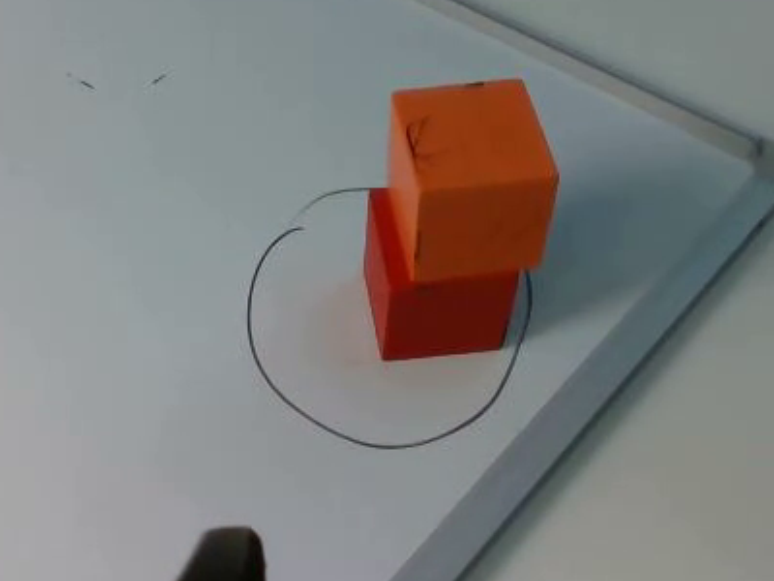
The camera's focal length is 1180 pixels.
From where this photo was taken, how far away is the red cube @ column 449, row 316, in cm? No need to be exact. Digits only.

47

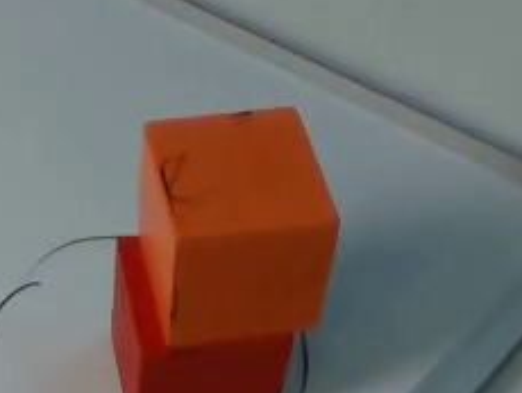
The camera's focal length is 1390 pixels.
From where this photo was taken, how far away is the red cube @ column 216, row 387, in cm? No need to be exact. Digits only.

47

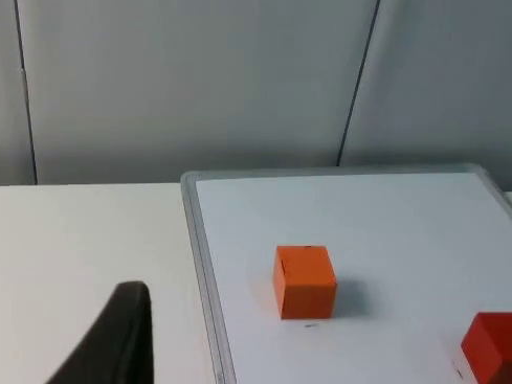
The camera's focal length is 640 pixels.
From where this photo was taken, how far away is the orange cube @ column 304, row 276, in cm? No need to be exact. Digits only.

60

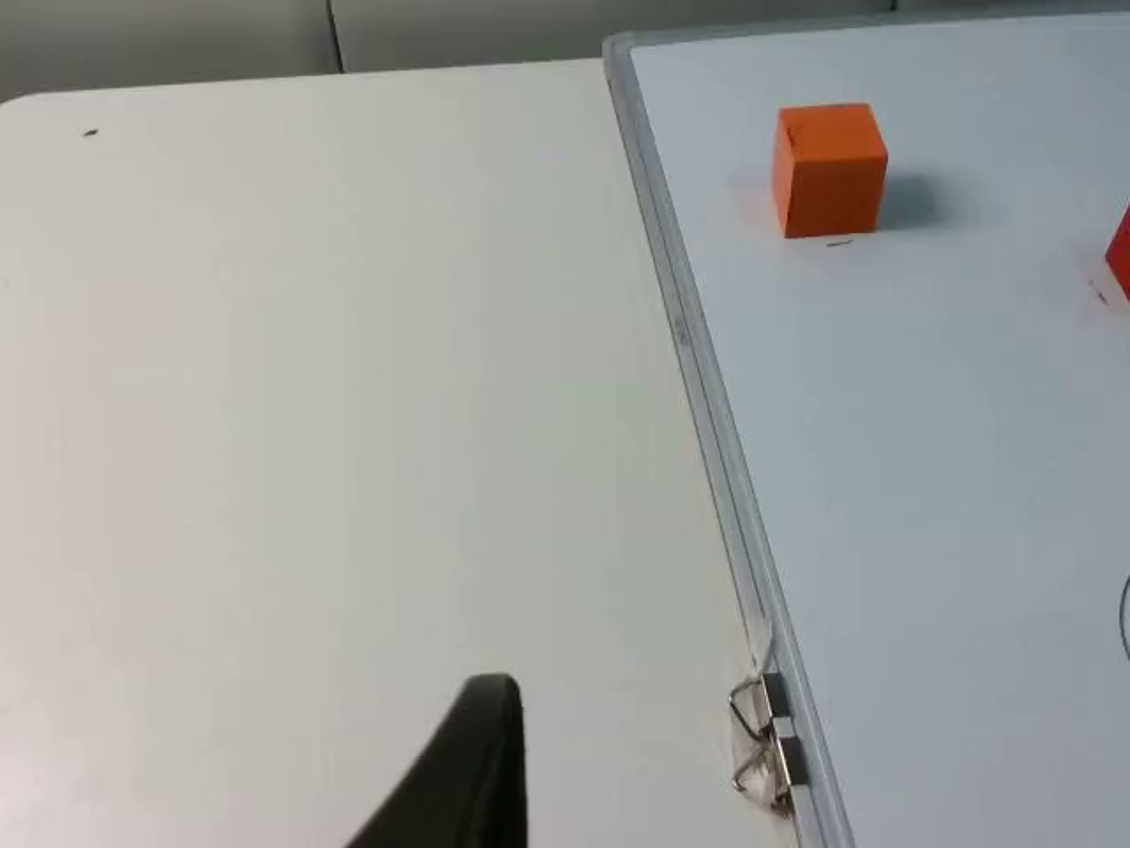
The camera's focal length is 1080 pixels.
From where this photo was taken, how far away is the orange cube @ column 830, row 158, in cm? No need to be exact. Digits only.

56

